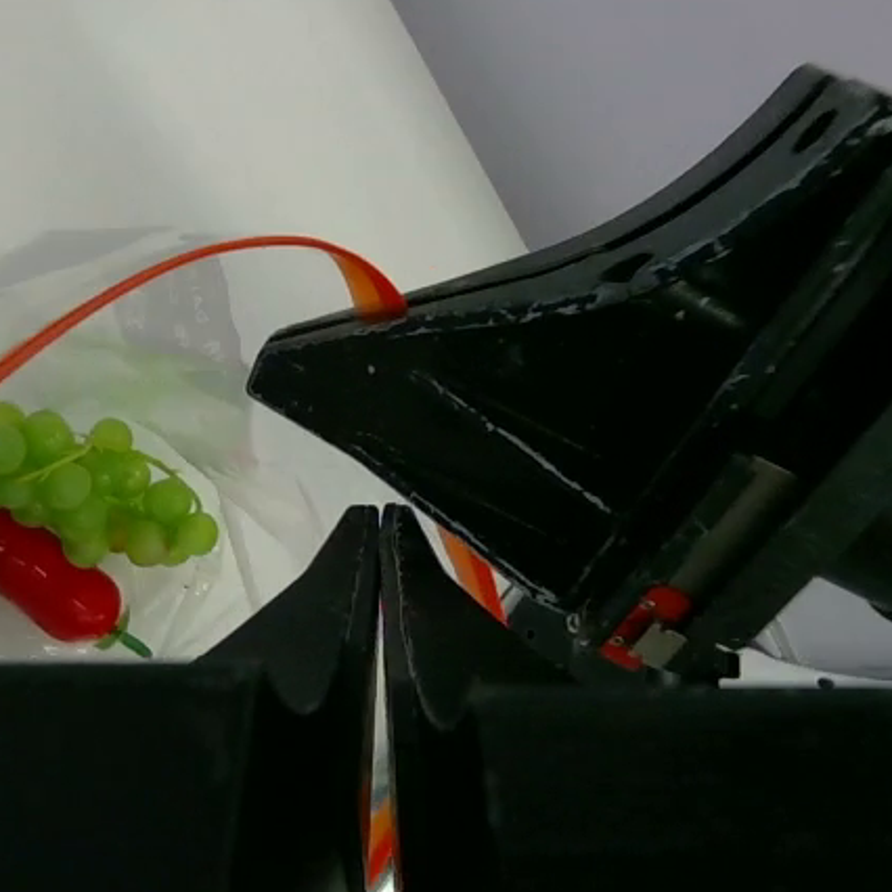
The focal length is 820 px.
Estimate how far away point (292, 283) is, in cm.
47.9
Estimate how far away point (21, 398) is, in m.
0.365
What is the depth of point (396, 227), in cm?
54.5
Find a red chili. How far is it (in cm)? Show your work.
Position in the image: (72, 599)
Endpoints: (26, 612), (65, 558)
Span in pixels = √((65 − 26)² + (612 − 558)²) = 67 px
Real span ≈ 2.6 cm
Distance = focal length × real span / span in pixels = 820 × 2.6 / 67 = 31.8 cm
